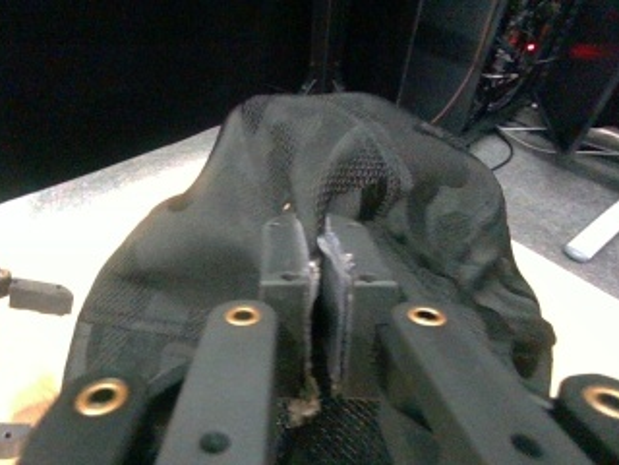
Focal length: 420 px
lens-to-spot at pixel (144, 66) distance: 1.15 m
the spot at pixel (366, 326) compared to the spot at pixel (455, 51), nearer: the spot at pixel (366, 326)
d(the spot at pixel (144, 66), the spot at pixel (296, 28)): 0.55 m
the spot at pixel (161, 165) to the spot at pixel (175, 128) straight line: 0.14 m
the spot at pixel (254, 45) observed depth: 1.35 m
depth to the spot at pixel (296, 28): 1.42 m
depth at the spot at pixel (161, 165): 1.29 m
